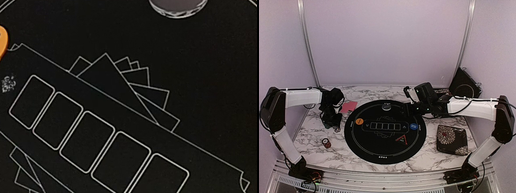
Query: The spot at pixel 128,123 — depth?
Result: Approximately 0.252 m
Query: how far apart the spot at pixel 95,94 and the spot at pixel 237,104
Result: Approximately 0.121 m
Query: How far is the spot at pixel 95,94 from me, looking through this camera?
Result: Approximately 0.267 m
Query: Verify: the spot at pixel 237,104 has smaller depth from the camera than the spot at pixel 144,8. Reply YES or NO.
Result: YES
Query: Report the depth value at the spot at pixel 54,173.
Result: Approximately 0.256 m
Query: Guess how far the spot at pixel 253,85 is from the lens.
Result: Approximately 0.234 m
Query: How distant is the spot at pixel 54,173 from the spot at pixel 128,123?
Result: Approximately 0.078 m
